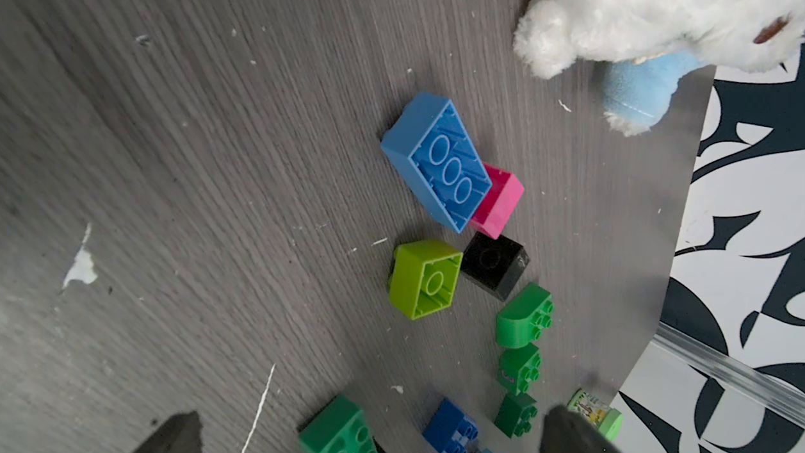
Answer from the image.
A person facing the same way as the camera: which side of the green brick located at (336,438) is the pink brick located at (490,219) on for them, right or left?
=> right
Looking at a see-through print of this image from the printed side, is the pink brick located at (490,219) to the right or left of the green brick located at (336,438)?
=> right
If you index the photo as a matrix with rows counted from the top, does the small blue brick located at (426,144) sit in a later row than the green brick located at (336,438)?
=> no
